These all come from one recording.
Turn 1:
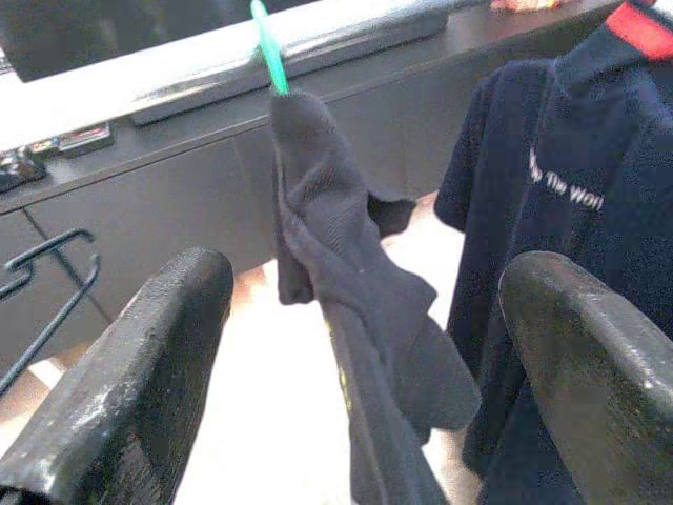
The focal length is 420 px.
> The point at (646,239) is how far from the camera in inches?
11.2 inches
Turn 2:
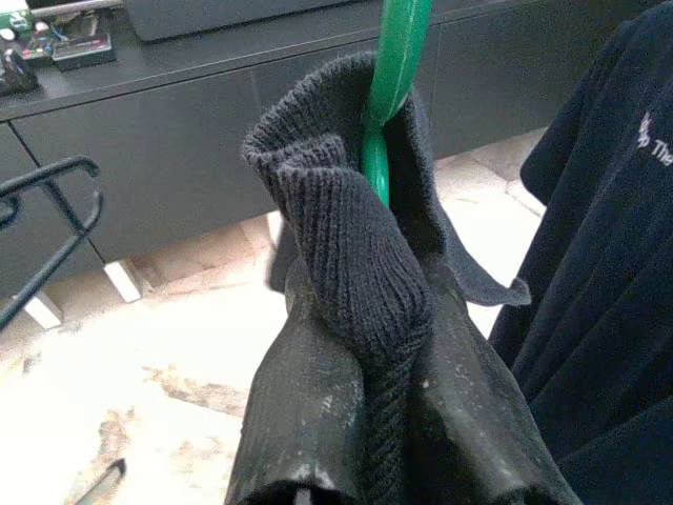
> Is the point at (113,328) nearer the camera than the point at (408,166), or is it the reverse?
The point at (408,166)
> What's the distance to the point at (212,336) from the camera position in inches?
35.9 inches
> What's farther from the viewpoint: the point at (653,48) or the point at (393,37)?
The point at (653,48)
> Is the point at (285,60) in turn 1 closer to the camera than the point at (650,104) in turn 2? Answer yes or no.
Yes
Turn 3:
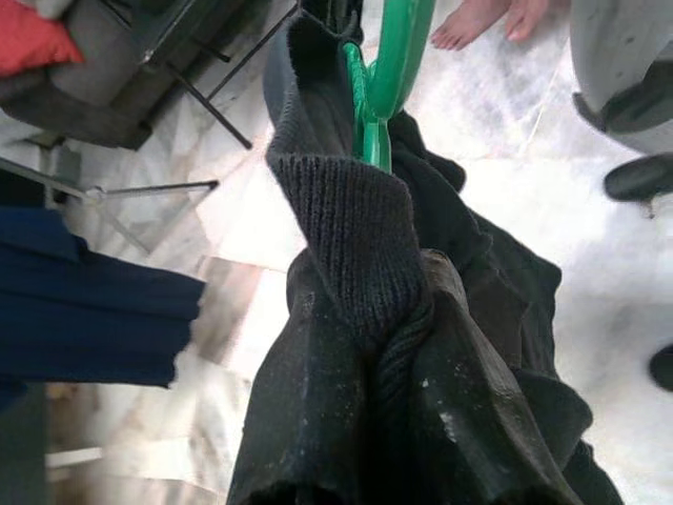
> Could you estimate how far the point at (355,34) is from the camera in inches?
5.2 inches
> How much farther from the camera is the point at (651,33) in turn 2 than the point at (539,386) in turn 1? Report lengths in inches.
9.7 inches
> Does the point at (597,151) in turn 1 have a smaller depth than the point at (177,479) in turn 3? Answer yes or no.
Yes
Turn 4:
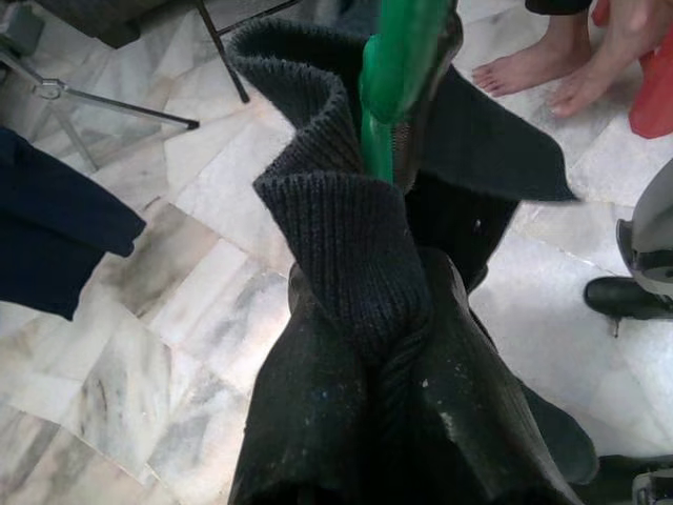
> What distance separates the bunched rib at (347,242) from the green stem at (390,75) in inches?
1.0 inches
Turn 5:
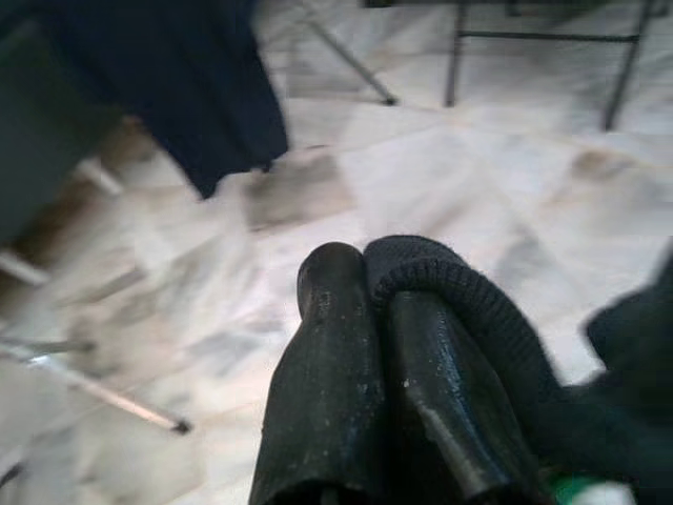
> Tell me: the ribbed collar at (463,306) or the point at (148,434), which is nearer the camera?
The ribbed collar at (463,306)
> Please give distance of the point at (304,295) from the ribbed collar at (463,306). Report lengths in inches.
1.1 inches
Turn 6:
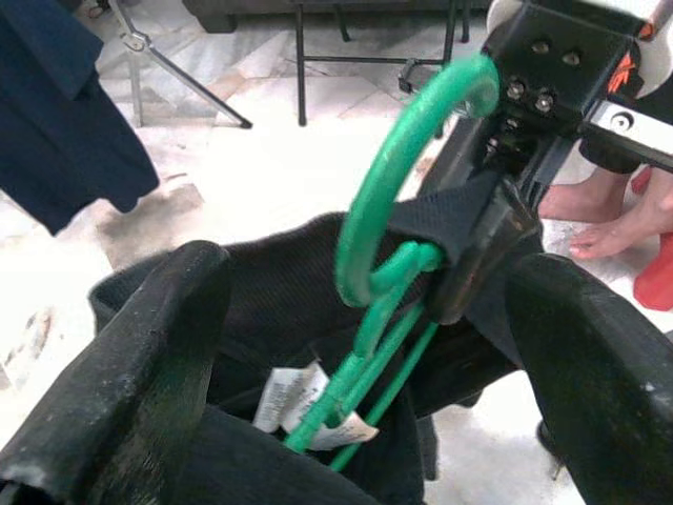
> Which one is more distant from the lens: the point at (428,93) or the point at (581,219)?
The point at (581,219)
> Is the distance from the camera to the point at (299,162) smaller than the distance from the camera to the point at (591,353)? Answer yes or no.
No
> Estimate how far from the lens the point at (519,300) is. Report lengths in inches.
3.6 inches
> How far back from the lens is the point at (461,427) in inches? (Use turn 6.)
29.2 inches
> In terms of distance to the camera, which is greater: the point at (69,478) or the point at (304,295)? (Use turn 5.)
The point at (69,478)
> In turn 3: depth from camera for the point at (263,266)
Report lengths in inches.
43.9 inches
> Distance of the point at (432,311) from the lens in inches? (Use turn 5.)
2.6 inches
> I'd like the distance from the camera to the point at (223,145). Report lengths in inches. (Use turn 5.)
39.3 inches
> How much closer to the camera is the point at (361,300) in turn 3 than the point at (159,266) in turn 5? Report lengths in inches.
44.2 inches
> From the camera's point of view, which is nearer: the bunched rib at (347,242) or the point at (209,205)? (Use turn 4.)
The bunched rib at (347,242)
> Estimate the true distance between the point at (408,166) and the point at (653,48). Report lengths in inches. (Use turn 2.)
14.5 inches
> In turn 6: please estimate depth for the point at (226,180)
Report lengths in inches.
44.1 inches
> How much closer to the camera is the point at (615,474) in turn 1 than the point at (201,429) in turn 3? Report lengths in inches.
41.9 inches
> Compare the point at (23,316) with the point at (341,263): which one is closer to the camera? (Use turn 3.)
The point at (341,263)
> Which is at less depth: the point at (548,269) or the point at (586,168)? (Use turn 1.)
The point at (548,269)
